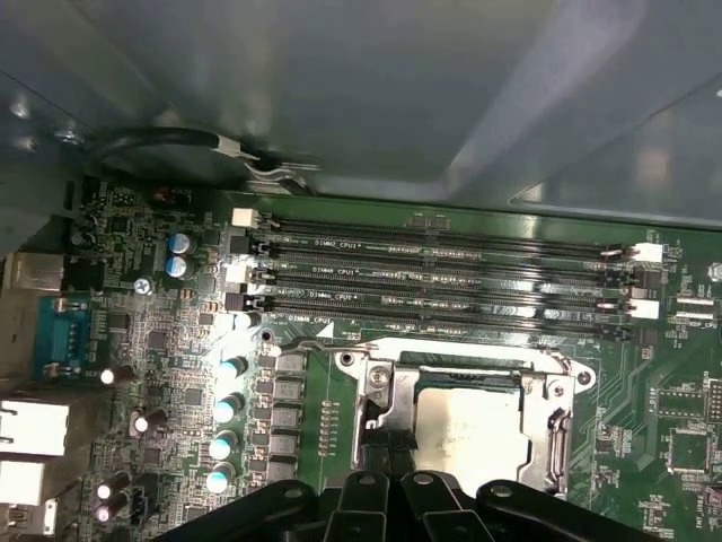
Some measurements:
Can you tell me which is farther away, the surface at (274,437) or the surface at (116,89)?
Looks like the surface at (274,437).
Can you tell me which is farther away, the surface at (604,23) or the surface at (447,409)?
Looks like the surface at (447,409).
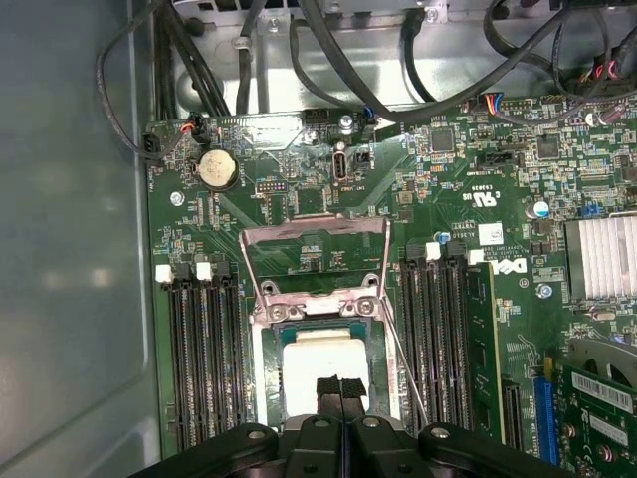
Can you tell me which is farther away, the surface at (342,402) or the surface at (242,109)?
Looks like the surface at (242,109).
